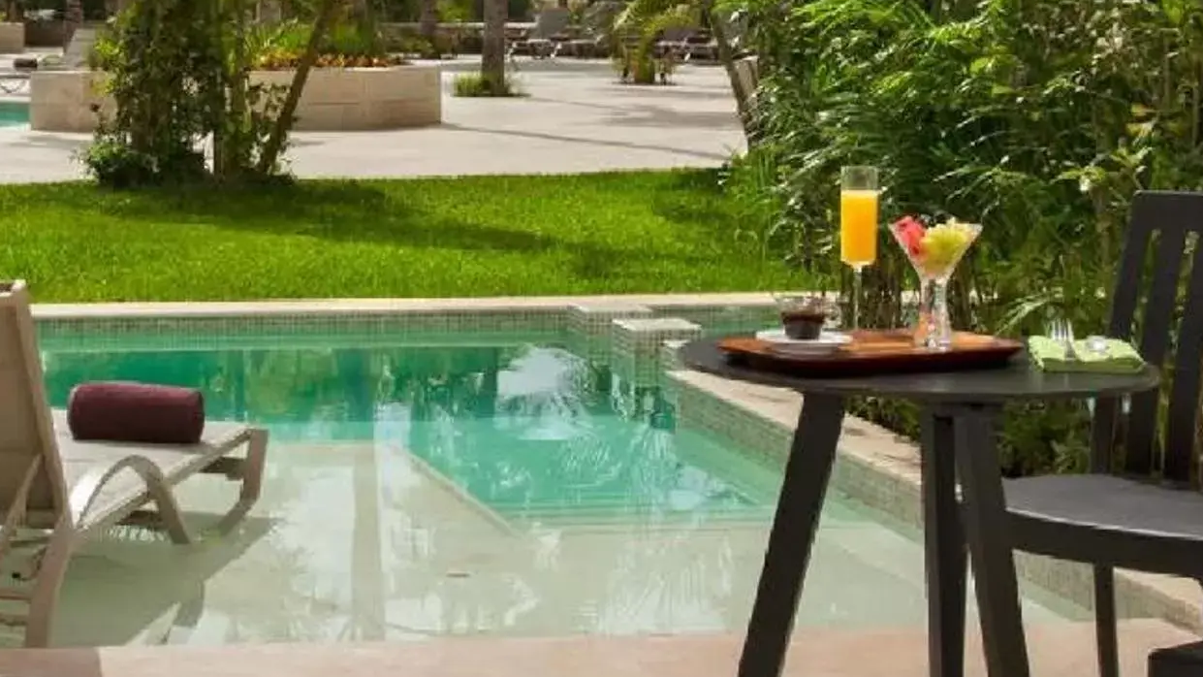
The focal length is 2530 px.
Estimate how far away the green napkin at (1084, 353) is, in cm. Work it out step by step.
Edge pixels: (1028, 353), (1140, 356)
Real size ≈ 16.4 cm
Apparent size = √((1140 − 1028)² + (356 − 353)²) = 112 px
Distance = focal length × real size ÷ apparent size = 2530 × 16.4 ÷ 112 = 370.5 cm
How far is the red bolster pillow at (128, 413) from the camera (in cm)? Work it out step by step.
Edge pixels: (66, 410), (206, 416)
Real size ≈ 36.8 cm
Apparent size = √((206 − 66)² + (416 − 410)²) = 140 px
Distance = focal length × real size ÷ apparent size = 2530 × 36.8 ÷ 140 = 665.0 cm
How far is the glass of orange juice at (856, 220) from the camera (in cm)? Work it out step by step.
Edge pixels: (860, 166), (857, 274)
Real size ≈ 16.6 cm
Apparent size = √((860 − 857)² + (274 − 166)²) = 108 px
Distance = focal length × real size ÷ apparent size = 2530 × 16.6 ÷ 108 = 388.9 cm
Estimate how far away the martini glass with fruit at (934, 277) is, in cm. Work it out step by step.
Edge pixels: (936, 222), (936, 349)
Real size ≈ 18.8 cm
Apparent size = 349 − 222 = 127 px
Distance = focal length × real size ÷ apparent size = 2530 × 18.8 ÷ 127 = 374.5 cm
